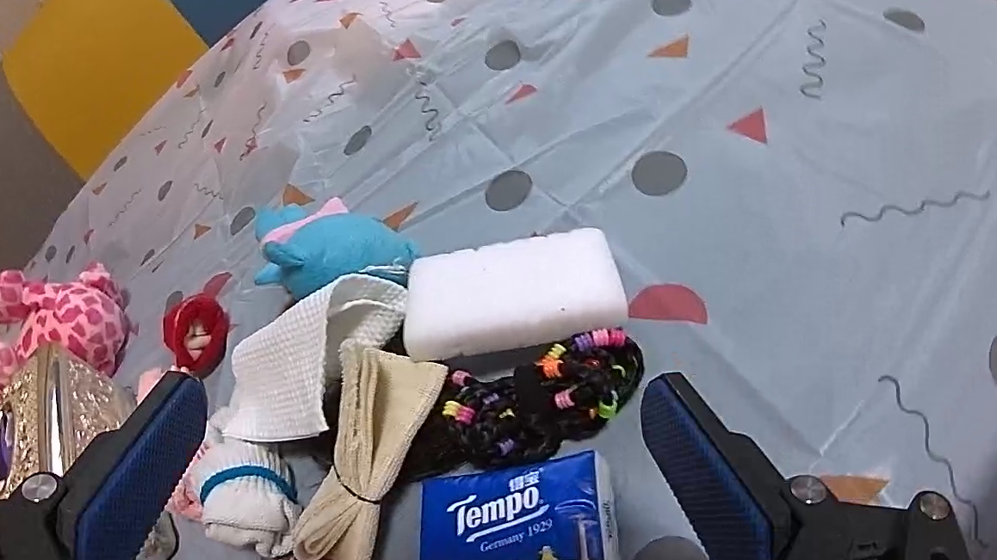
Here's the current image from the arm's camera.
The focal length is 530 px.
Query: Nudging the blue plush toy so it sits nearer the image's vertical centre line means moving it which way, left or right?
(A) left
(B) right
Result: (B) right
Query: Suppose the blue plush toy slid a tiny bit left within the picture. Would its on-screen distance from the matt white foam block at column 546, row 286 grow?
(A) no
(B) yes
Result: (B) yes
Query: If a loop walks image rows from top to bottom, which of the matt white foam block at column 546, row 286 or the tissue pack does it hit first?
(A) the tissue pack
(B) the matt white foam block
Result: (B) the matt white foam block
